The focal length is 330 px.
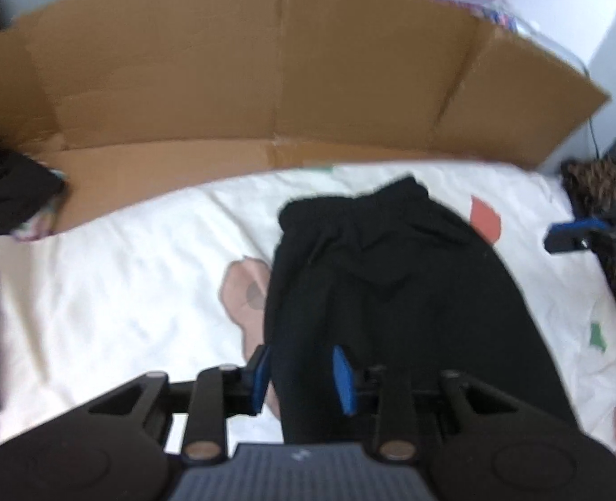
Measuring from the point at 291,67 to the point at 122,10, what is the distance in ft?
0.676

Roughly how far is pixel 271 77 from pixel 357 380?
34.1 cm

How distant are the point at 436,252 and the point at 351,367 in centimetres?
21.3

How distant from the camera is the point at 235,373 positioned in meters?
0.093

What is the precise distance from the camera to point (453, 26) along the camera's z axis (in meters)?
0.255

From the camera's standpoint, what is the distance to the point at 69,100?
295mm

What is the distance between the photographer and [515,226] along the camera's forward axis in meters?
0.367

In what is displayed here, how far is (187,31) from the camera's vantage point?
0.275 meters

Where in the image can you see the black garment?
(393,290)

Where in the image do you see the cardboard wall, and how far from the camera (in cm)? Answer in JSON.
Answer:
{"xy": [285, 74], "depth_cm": 33.0}

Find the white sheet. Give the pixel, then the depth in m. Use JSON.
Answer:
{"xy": [115, 280], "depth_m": 0.251}

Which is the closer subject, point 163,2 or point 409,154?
point 163,2

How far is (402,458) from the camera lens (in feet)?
0.167

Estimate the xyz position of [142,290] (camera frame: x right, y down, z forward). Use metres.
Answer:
(-0.143, 0.034, 0.253)

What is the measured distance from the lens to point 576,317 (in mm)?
315

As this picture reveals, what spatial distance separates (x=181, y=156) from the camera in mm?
366

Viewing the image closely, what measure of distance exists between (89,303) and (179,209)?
0.124 metres

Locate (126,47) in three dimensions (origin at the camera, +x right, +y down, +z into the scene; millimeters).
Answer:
(-203, -228, 269)

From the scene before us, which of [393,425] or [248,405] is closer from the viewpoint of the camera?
[393,425]

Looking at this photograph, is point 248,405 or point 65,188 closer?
point 248,405
